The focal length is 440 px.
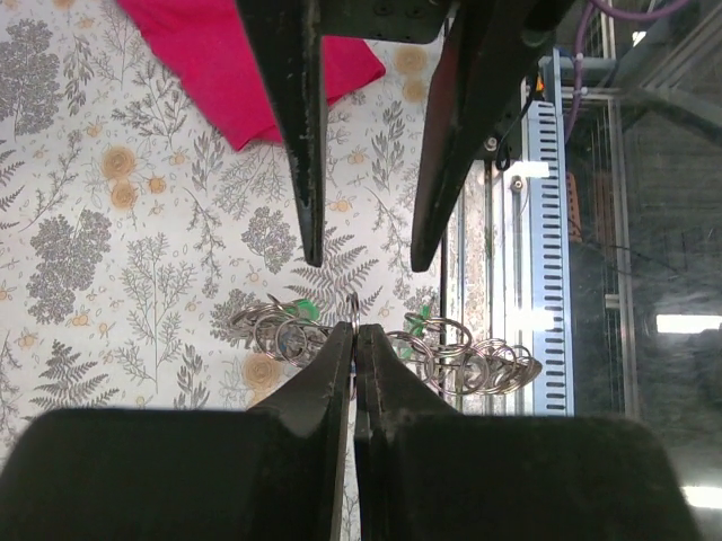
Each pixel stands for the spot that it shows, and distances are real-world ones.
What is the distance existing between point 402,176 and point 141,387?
353 mm

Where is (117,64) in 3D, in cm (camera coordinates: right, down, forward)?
(-29.4, -25.3, 51.7)

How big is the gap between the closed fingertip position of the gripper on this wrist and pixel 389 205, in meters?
0.34

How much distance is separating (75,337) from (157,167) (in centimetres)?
20.4

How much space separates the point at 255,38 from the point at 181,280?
412 mm

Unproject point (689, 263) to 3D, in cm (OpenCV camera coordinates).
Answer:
(34.8, -1.4, 46.2)

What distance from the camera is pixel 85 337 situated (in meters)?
0.46

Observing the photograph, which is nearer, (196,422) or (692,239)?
(196,422)

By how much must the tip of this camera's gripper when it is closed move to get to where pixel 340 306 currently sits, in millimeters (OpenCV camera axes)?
(-21, 12, 310)

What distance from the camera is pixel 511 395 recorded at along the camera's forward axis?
439mm

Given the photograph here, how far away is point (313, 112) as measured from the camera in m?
0.11

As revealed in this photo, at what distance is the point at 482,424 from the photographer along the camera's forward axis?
0.03 m

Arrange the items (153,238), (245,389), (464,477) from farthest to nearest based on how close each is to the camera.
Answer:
(153,238) → (245,389) → (464,477)

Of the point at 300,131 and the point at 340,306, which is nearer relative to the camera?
the point at 300,131

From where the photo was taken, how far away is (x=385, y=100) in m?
0.50

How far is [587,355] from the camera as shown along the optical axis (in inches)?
17.50

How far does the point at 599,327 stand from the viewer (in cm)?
45.0

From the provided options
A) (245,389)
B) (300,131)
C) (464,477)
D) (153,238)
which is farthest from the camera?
(153,238)

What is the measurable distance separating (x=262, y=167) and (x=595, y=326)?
39.5cm

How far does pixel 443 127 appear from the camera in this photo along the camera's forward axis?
115 millimetres

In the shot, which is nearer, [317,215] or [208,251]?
[317,215]

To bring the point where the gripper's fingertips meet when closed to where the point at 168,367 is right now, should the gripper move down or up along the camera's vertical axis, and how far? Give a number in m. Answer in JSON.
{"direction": "down", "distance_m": 0.076}

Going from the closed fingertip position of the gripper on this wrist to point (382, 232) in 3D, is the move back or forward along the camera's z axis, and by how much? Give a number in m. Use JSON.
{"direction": "forward", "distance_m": 0.324}

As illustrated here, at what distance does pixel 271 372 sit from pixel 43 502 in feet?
1.42

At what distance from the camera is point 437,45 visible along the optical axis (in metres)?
0.52

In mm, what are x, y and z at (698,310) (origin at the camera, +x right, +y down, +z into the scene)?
(350, 36, 452)

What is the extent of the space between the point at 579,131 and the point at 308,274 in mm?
344
